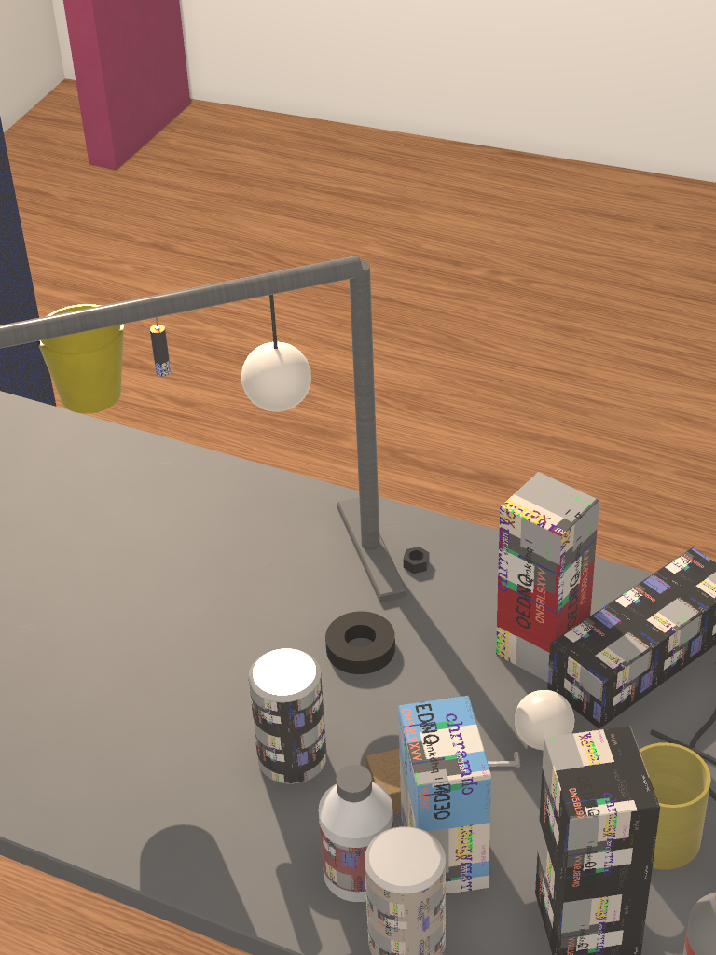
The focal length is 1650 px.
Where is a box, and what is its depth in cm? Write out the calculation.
Position in the image: (543, 569)
Endpoints: (498, 573), (592, 581)
Span in the image = sqrt((592 - 498)^2 + (581 - 573)^2) = 94 px
Actual span: about 9.3 cm
Depth = focal length * actual span / span in the image = 1650 * 9.3 / 94 = 163.2 cm
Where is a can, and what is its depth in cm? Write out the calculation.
Position in the image: (406, 892)
Endpoints: (365, 890), (445, 890)
Span in the image = 445 - 365 = 80 px
Actual span: about 6.4 cm
Depth = focal length * actual span / span in the image = 1650 * 6.4 / 80 = 132.0 cm
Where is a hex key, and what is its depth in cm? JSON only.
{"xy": [507, 763], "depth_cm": 156.0}
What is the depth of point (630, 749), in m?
1.30
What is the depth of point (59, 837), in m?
1.52
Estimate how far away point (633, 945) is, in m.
1.38
